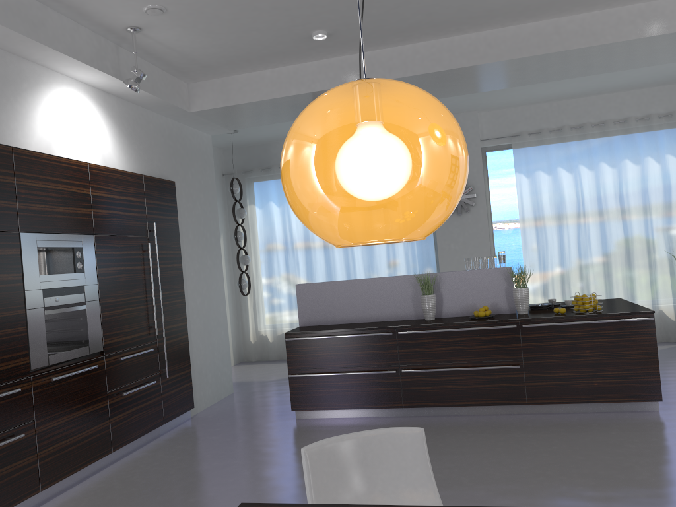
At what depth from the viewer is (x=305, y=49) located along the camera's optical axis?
17.9 ft

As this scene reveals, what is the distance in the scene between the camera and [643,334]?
4.92m

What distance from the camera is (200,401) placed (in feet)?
21.1

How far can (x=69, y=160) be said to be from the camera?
4621mm

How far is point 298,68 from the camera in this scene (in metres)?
5.85

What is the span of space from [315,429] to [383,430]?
310 cm

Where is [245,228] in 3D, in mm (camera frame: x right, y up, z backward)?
(-1496, 410, -9443)

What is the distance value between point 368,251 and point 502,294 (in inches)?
138

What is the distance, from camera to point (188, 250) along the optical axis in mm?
6464

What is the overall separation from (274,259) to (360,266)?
4.69ft

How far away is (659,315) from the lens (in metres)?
8.03

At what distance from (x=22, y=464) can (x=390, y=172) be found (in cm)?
398

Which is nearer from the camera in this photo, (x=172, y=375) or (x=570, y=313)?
(x=570, y=313)

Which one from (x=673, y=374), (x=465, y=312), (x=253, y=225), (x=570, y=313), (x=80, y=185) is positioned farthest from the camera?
(x=253, y=225)

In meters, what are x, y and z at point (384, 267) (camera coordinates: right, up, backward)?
(0.71, -0.22, -8.90)

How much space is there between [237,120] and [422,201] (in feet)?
19.6

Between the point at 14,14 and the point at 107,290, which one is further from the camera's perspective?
the point at 107,290

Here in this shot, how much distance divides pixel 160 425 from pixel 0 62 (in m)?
3.35

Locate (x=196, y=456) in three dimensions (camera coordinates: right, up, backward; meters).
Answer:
(-1.17, -1.68, -4.84)

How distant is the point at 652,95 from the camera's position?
8061mm

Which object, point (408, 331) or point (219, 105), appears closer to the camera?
point (408, 331)

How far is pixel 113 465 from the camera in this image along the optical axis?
189 inches

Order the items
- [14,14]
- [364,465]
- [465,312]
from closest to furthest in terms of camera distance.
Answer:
[364,465] → [14,14] → [465,312]
